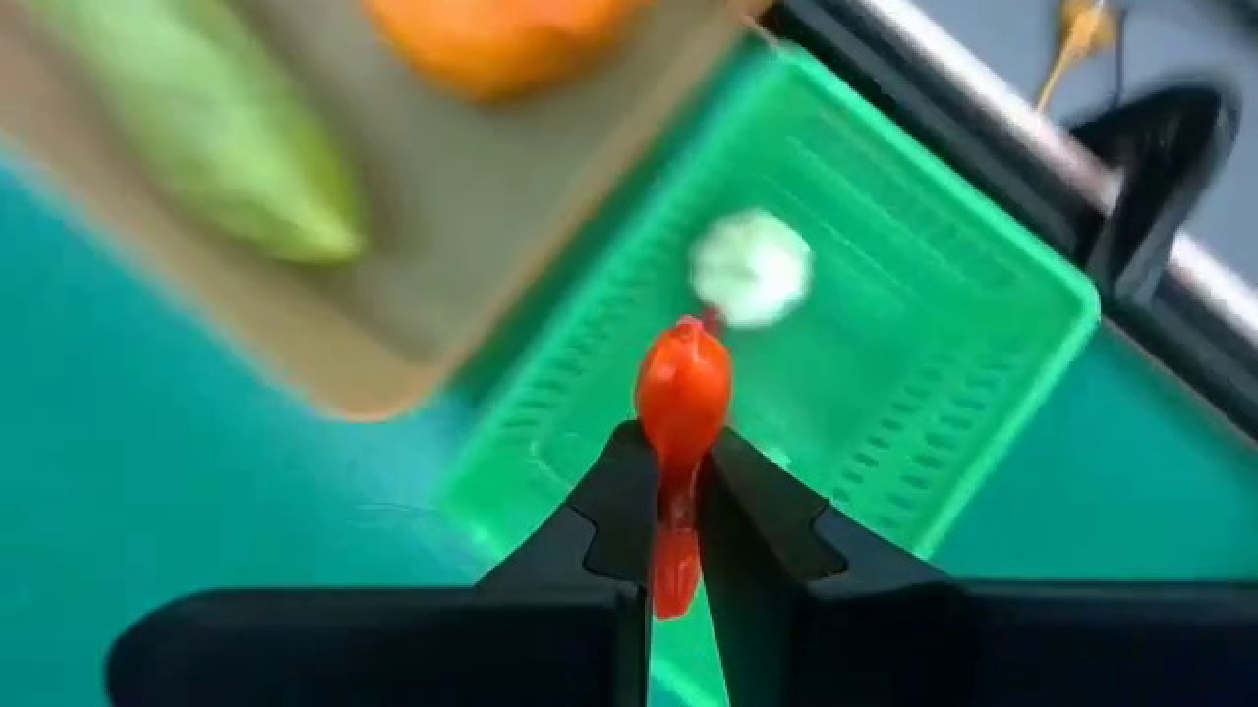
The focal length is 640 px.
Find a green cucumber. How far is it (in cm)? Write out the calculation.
Location: (228, 138)
Edge pixels: (144, 163), (278, 67)
Apparent size = sqrt((278 - 144)^2 + (163 - 67)^2) = 165 px
True size ≈ 4.5 cm
Distance = focal length * true size / apparent size = 640 * 4.5 / 165 = 17.5 cm
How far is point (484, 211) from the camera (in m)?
0.22
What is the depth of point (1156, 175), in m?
0.20
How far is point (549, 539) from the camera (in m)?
0.07
